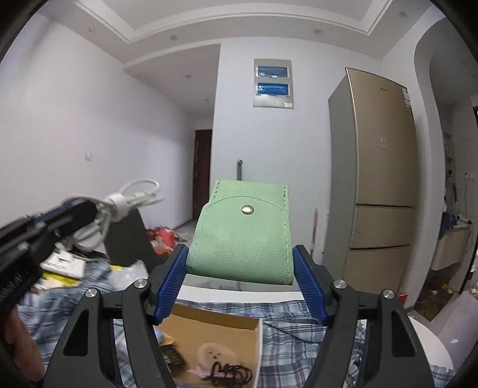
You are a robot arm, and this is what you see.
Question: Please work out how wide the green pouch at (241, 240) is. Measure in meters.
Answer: I'd estimate 0.069 meters.

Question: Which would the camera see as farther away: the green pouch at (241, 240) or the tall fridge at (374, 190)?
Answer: Farther: the tall fridge

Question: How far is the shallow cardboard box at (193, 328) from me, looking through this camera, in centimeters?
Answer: I'd estimate 31.9 centimeters.

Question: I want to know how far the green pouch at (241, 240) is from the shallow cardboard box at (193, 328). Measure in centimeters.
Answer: Roughly 33.4 centimeters.

